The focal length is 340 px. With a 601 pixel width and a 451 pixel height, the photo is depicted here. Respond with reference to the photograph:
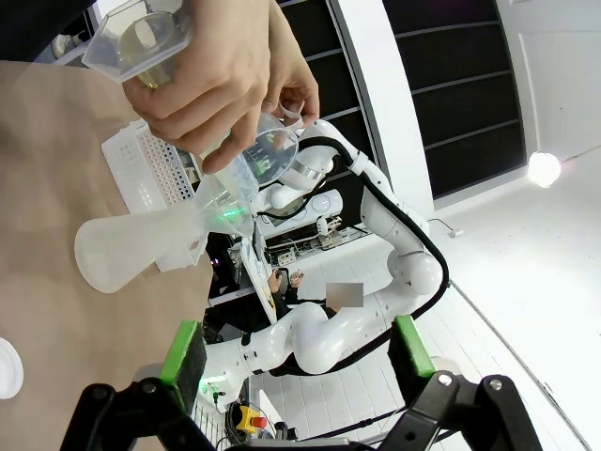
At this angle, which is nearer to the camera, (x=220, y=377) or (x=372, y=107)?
(x=220, y=377)

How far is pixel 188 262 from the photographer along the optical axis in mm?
608

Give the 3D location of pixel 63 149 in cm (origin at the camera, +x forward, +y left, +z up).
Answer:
(40.0, 33.8, 11.9)

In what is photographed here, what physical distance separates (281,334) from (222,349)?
0.168 m

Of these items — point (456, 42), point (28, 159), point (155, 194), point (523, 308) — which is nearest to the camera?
point (28, 159)

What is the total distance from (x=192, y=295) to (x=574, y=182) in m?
5.681

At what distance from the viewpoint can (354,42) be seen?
3708 mm

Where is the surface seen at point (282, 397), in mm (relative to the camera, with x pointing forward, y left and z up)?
(3076, 154, -1624)

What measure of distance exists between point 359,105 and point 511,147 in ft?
9.482

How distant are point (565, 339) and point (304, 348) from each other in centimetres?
296.3

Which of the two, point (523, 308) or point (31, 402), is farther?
point (523, 308)

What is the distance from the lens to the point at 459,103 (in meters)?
4.461

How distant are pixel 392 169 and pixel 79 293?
451.4 centimetres

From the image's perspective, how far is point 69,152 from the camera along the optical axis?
16.29 inches

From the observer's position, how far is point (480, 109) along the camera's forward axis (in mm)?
4536

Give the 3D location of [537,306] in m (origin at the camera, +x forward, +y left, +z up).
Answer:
(2.796, -2.428, -0.755)

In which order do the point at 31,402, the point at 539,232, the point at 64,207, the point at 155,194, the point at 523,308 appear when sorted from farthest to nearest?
1. the point at 539,232
2. the point at 523,308
3. the point at 155,194
4. the point at 64,207
5. the point at 31,402

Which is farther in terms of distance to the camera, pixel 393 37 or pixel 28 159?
pixel 393 37

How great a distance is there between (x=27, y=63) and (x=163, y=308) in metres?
0.474

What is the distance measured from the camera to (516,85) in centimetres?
439.3

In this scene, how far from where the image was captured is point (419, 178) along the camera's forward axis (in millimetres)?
4600

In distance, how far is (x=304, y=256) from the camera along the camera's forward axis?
17.059ft

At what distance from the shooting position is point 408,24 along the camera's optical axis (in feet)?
12.685
